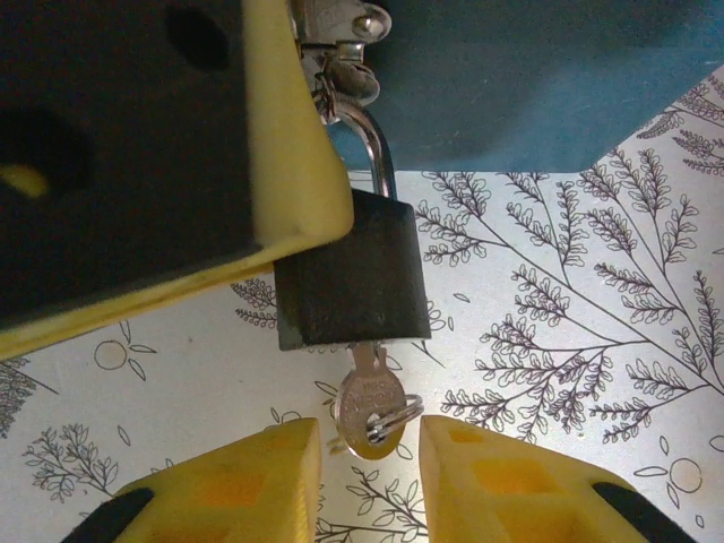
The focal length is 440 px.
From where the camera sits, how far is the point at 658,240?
13.2 cm

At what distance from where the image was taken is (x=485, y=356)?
12.3cm

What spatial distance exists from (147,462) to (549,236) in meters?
0.13

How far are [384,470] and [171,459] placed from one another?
5.6cm

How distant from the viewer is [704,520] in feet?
0.39

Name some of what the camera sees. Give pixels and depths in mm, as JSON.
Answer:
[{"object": "small dark padlock", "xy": [353, 270], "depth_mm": 75}, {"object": "key", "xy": [372, 413], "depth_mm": 83}, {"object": "blue swirl-painted tin", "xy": [532, 79], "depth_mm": 88}]

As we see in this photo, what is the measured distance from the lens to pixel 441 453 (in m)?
0.07

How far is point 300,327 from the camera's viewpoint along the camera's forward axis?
0.226ft

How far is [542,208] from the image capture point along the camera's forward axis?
0.434ft

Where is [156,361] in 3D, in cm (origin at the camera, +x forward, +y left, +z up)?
(11.9, 5.6, -2.4)

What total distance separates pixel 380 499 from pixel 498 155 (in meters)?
0.10

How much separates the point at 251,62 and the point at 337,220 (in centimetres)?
2.8

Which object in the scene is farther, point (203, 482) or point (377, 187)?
point (377, 187)

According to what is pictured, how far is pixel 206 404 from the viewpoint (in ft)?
0.39

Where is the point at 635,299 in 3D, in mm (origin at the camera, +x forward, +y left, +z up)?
(129, -79, -8)

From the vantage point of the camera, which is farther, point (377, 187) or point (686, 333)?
point (686, 333)

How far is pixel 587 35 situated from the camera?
76 millimetres
